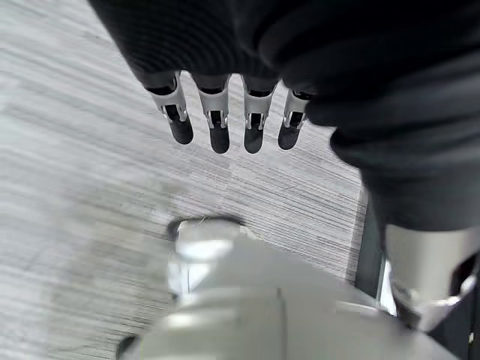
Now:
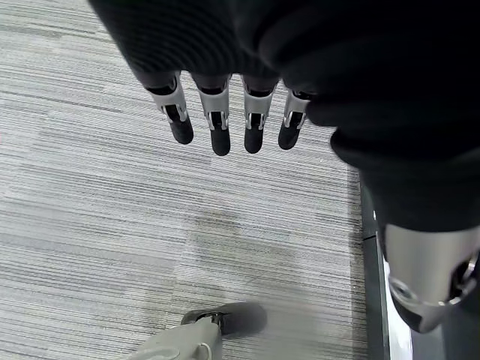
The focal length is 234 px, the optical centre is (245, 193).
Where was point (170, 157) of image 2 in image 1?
hidden
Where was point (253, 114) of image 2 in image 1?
on the gripper
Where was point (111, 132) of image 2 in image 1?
hidden
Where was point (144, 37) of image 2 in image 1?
on the gripper
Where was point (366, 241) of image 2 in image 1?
hidden
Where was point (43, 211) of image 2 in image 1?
[113, 71]
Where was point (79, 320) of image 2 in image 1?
[150, 172]
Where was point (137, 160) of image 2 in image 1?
hidden
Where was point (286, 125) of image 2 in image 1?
on the gripper
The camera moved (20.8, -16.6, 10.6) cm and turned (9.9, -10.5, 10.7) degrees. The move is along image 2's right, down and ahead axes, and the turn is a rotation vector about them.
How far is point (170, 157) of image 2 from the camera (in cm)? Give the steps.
Same point in image 1: hidden, so can't triangulate
Depth ≈ 58.0 cm
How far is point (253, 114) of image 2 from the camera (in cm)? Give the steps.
Same point in image 1: it moves with the camera, so can't triangulate
Depth ≈ 15.7 cm
